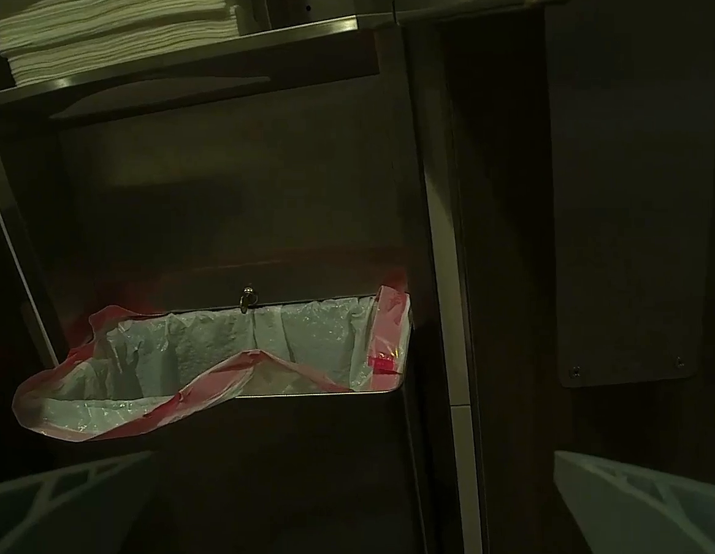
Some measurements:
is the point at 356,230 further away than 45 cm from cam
yep
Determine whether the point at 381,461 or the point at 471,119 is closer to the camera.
the point at 471,119
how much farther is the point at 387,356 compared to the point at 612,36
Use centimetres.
about 32.8 cm
